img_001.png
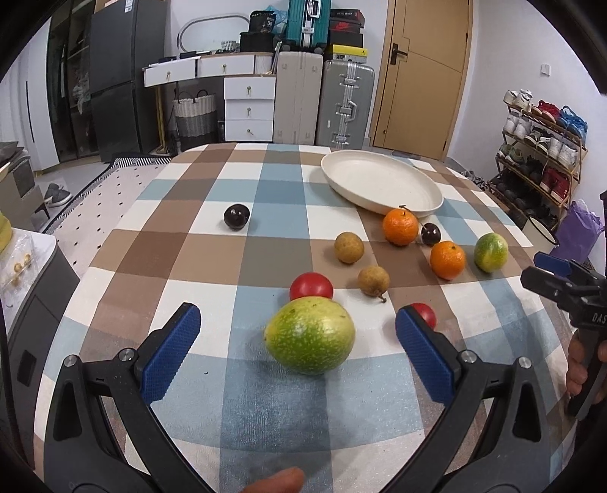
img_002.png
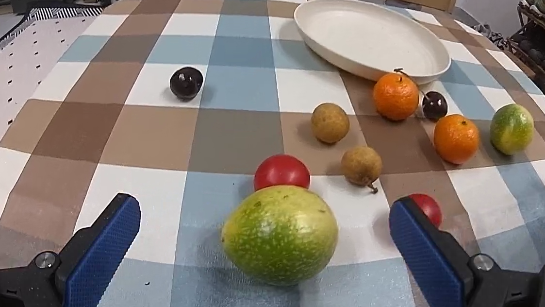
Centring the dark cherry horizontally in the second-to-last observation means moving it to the left.
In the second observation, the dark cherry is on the right.
